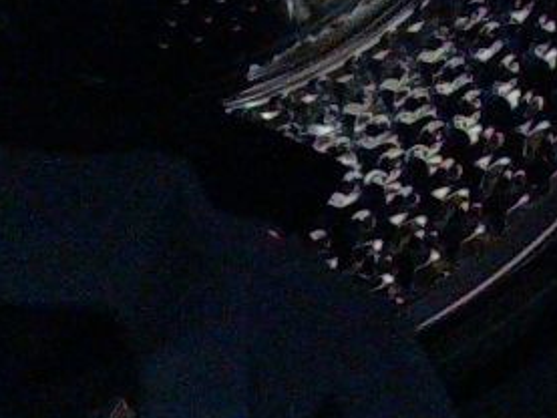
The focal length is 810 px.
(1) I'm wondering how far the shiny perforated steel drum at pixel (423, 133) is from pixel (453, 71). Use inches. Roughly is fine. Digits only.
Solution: 2
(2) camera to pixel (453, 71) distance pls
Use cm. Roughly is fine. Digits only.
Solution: 53
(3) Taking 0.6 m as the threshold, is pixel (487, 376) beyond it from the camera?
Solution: nope
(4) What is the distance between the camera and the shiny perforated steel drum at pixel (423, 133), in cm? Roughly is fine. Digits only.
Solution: 52
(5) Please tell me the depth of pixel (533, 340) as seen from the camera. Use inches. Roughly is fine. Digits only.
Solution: 10
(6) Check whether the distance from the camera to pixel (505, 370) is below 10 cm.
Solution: nope
